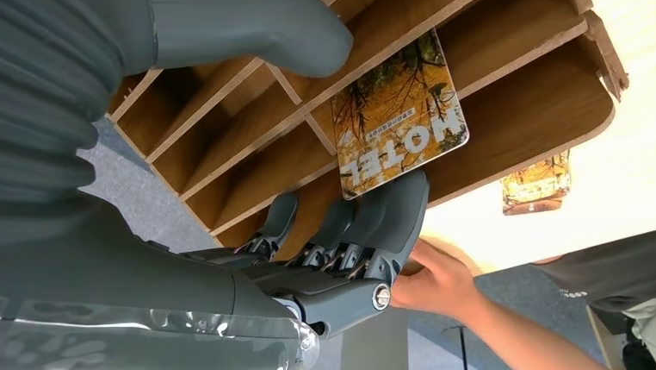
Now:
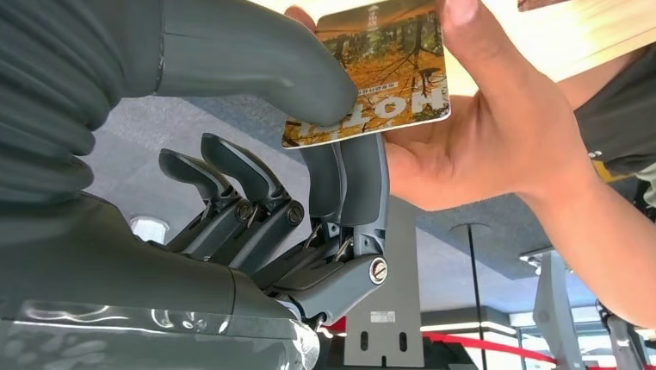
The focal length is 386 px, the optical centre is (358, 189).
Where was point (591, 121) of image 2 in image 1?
[575, 267]
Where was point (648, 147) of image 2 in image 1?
[631, 291]
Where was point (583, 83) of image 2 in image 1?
hidden
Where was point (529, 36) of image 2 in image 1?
[516, 229]
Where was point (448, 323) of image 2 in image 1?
out of view
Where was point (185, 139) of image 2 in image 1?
[186, 228]
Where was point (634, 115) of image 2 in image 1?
[614, 264]
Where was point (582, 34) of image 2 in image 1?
[560, 231]
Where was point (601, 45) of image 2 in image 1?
[577, 238]
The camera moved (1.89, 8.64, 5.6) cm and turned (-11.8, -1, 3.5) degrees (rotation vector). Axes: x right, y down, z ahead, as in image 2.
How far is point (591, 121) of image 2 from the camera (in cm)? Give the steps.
In image 1: (575, 267)
Lens distortion: small
Corrected for the turn = (575, 267) rotated by (11.8, 1, -3.5) degrees = (582, 173)
Disparity in y = 173 - 121 = 52 px
Pixels from centre = 173 - 189 = -16 px
Depth = (focal length * move down - pixels from centre * move ahead) / disparity = (386 * 8.64 - (-16) * 5.6) / 52 = (3335.04 - (-89.6)) / 52 = 3424.64 / 52 = 65.9 cm
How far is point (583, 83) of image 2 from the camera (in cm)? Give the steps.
In image 1: hidden, so can't triangulate
Estimated depth ~ 61.6 cm
